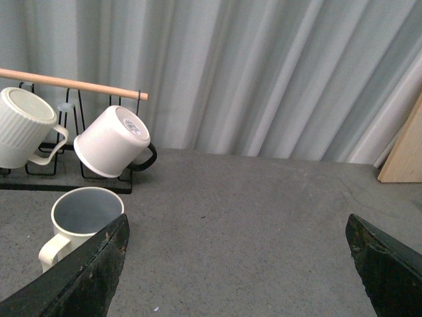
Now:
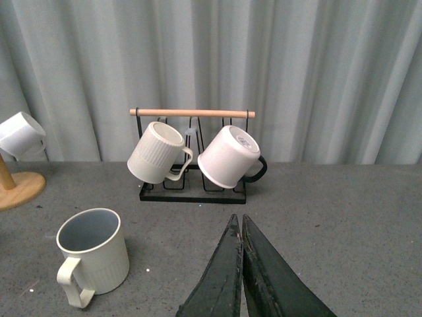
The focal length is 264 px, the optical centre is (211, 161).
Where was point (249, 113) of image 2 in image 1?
[141, 94]
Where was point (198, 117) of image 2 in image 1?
[78, 89]
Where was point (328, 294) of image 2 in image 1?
[206, 288]
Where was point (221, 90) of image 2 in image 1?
[111, 62]
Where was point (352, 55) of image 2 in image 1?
[248, 51]
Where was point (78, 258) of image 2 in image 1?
out of view
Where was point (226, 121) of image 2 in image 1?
[114, 100]
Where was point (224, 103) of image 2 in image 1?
[114, 77]
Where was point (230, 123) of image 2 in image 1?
[119, 102]
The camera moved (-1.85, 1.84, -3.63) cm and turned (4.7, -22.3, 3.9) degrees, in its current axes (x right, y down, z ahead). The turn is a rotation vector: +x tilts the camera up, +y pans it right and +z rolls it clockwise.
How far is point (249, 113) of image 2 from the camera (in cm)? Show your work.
Match in image 1: (141, 94)
Lens distortion: small
Corrected for the turn = (141, 94) rotated by (-4.7, 22.3, -3.9) degrees = (242, 120)
Disparity in x = 242 - 249 = -7 px, too small to triangulate
Estimated depth ~ 51.2 cm
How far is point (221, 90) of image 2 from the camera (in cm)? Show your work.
Match in image 1: (111, 62)
Lens distortion: small
Corrected for the turn = (111, 62) rotated by (-4.7, 22.3, -3.9) degrees = (214, 95)
Disparity in x = 214 - 221 = -7 px, too small to triangulate
Estimated depth ~ 64.8 cm
